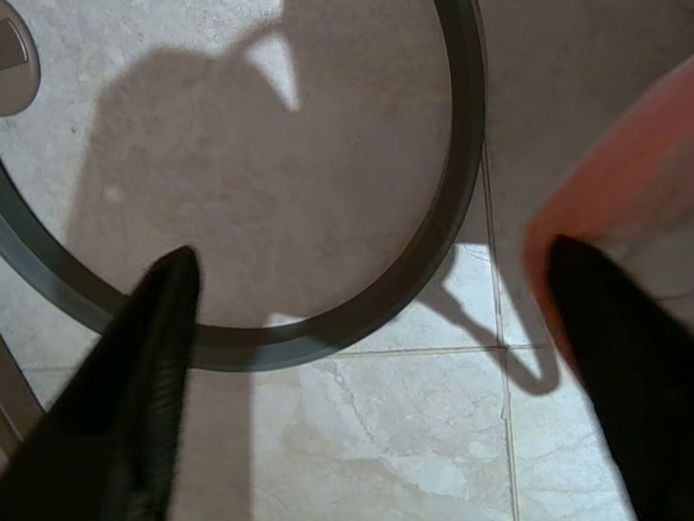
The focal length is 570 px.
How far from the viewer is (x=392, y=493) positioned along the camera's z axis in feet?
1.122

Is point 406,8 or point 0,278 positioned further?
point 0,278

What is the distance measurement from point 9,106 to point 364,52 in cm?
18.7

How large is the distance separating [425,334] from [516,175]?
8.8 cm

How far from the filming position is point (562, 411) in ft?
0.959

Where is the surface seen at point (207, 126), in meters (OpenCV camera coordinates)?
(-0.065, -0.061, 0.264)

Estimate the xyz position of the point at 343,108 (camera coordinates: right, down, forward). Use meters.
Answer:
(-0.003, -0.063, 0.243)

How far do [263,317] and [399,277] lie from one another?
8.0cm

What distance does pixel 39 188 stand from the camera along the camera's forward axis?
0.302 m

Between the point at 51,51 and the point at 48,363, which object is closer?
the point at 51,51

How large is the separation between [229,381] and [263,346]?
0.160 feet

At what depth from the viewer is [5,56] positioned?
27.5 centimetres

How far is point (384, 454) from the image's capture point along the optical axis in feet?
1.074

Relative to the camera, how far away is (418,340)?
283mm

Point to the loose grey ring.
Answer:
(443, 185)

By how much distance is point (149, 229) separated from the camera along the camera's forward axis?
11.67 inches

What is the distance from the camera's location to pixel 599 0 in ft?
0.687
